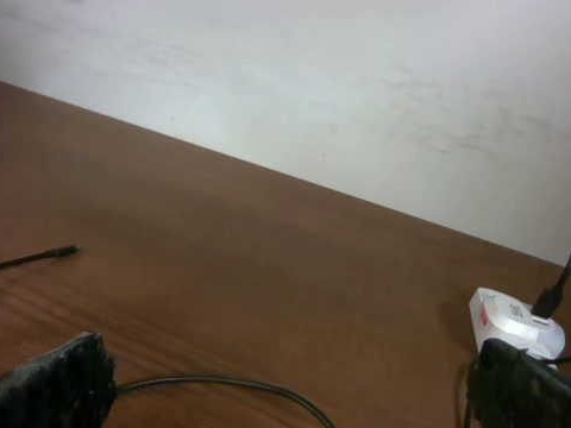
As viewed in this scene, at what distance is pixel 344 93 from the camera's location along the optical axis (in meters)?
0.570

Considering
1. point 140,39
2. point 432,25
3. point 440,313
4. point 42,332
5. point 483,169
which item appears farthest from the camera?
point 140,39

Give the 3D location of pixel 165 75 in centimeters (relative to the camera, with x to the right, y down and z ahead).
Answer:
(-19.4, -22.6, 63.3)

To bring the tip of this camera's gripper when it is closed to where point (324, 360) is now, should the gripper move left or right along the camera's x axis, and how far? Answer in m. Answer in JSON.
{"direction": "right", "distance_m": 0.030}

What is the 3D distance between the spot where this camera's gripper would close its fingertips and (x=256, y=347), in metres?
0.237

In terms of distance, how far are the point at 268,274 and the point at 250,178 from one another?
0.754 ft

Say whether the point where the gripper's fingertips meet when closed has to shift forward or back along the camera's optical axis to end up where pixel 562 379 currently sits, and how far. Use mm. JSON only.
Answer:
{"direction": "back", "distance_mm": 26}

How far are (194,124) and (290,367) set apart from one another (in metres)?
0.468

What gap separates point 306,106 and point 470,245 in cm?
32.7

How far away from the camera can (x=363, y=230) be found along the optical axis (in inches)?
21.23

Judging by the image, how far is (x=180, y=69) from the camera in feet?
2.040

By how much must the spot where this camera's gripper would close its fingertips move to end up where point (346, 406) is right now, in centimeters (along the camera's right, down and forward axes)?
(4.4, 11.0, 19.4)

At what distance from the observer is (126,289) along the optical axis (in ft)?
1.125

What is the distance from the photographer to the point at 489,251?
1.868 feet

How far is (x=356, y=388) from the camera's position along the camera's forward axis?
30.5 centimetres

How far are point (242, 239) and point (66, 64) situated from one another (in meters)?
0.491

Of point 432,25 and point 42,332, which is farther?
point 432,25

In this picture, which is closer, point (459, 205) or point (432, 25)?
point (432, 25)

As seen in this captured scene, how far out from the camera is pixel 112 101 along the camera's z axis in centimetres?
67.8

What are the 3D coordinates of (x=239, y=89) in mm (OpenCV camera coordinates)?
(-71, -196, 610)

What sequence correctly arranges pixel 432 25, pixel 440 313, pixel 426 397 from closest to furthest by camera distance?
pixel 426 397 → pixel 440 313 → pixel 432 25

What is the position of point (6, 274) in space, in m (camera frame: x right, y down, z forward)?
(-0.234, 0.050, 0.328)

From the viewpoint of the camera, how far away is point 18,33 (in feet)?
2.205

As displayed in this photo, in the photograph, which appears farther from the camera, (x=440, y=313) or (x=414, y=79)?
(x=414, y=79)

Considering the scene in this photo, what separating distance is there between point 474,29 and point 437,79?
73 mm

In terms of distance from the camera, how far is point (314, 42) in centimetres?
55.3

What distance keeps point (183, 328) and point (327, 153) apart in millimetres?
382
